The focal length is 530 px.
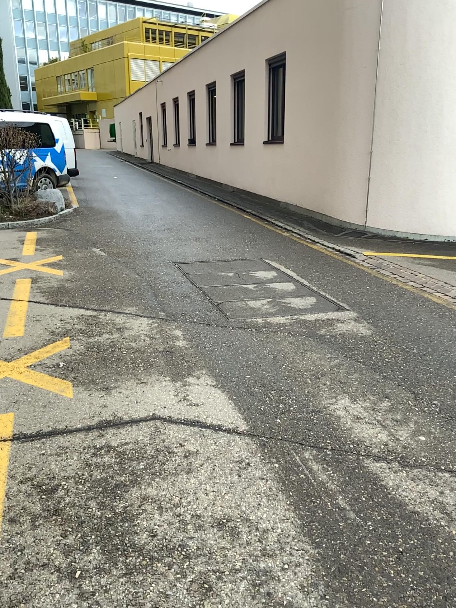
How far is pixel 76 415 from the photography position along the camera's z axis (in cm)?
297

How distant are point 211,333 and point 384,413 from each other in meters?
1.59

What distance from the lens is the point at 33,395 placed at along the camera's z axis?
3160 millimetres

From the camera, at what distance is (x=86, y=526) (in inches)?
84.5

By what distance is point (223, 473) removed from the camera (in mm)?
2506

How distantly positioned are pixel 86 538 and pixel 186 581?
1.46ft

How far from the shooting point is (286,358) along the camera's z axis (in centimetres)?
382

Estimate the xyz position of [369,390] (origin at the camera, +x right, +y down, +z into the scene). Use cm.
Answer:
(89, 55, 337)

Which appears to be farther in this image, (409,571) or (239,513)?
(239,513)

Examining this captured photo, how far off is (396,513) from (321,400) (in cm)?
100

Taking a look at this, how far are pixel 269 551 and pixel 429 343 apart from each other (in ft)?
8.64

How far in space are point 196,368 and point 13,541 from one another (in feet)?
5.65

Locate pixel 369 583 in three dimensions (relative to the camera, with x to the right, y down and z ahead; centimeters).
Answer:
(51, 101, 193)

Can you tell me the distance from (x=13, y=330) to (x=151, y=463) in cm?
202

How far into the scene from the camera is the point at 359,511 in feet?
7.51

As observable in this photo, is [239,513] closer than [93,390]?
Yes

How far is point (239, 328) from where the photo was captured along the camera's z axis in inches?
172

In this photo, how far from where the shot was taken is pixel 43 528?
6.98 feet

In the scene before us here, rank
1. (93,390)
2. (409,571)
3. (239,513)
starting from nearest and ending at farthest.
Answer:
(409,571)
(239,513)
(93,390)

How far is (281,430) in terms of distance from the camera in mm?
2881

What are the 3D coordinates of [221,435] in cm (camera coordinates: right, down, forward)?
(-3, 70, 282)

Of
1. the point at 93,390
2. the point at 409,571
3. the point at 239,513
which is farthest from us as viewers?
the point at 93,390
